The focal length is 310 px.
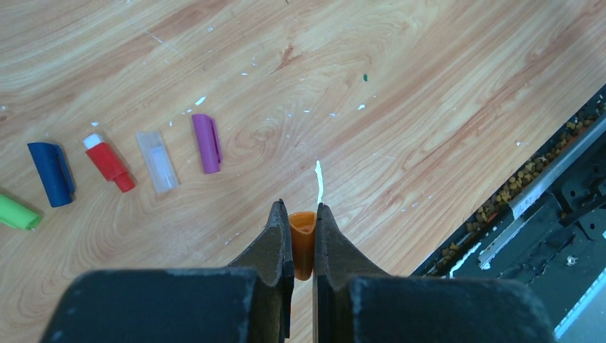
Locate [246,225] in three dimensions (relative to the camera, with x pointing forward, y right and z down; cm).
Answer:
(22.7, -4.6, 3.7)

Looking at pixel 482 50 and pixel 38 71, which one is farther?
pixel 482 50

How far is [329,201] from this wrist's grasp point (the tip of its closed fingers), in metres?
0.096

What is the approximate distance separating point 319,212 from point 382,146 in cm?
14.6

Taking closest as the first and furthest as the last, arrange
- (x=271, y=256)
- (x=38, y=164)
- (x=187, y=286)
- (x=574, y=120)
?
1. (x=187, y=286)
2. (x=271, y=256)
3. (x=38, y=164)
4. (x=574, y=120)

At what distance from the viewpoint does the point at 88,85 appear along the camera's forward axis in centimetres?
20.5

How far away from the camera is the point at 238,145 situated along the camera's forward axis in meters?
0.228

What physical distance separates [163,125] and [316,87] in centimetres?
11.7

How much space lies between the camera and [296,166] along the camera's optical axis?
0.239m

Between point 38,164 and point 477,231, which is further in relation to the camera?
point 477,231

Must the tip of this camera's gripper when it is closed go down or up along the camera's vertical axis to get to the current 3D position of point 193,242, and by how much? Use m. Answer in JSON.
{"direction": "down", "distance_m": 0.031}

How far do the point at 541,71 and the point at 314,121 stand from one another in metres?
0.243

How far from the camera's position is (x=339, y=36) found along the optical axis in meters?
0.252

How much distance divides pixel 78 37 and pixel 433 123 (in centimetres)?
27.6

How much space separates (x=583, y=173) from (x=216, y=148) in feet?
1.155

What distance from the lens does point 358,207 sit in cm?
25.0

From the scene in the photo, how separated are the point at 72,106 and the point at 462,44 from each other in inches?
12.52

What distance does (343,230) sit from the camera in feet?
0.807

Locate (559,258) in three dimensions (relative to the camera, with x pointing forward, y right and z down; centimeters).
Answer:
(29.5, 24.3, 8.1)

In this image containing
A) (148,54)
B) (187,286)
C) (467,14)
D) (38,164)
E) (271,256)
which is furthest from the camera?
(467,14)

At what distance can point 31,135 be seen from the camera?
0.643ft

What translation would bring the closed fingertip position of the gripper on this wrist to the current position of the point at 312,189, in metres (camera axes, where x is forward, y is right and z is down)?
(0.092, 0.005, -0.006)

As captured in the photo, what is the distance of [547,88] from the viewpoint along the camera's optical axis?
30.6 cm

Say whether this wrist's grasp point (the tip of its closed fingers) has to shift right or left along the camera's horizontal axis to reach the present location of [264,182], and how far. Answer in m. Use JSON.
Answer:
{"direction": "left", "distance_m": 0.032}

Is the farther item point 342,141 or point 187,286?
point 342,141

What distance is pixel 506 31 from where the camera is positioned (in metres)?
0.296

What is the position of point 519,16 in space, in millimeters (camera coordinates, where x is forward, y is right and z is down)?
(301, 207, -155)
